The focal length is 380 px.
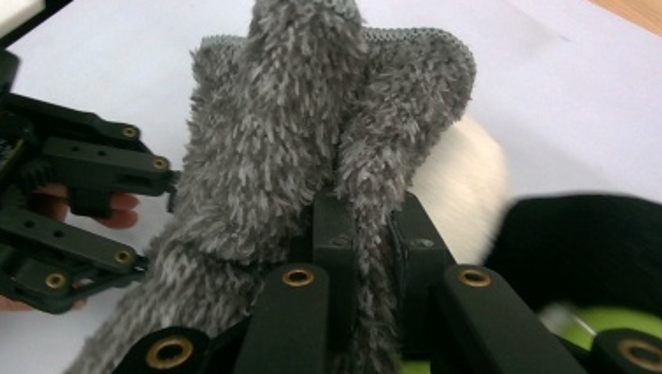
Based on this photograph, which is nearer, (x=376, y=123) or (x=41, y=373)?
(x=376, y=123)

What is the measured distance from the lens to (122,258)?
15.6 centimetres

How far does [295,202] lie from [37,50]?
33.9 centimetres

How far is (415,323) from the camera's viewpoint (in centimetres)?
7.8

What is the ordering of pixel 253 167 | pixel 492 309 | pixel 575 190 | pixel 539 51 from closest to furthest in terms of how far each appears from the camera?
pixel 492 309, pixel 253 167, pixel 575 190, pixel 539 51

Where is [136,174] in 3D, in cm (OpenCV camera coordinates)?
(-9.3, -0.6, 18.2)

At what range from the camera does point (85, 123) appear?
0.607 feet

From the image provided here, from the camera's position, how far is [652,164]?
0.215 meters

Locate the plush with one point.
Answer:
(464, 176)

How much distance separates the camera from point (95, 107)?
0.287m

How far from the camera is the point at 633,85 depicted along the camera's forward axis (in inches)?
9.27

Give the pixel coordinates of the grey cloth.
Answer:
(285, 143)

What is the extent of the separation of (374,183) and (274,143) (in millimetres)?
27

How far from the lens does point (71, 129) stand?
0.606 feet

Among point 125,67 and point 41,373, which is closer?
point 41,373

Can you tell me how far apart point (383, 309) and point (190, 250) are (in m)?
0.049

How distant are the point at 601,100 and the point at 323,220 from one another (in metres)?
0.231

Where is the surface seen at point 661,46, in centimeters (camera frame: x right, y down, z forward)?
(21.0, -8.9, 24.3)

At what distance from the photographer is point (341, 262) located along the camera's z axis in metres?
0.078
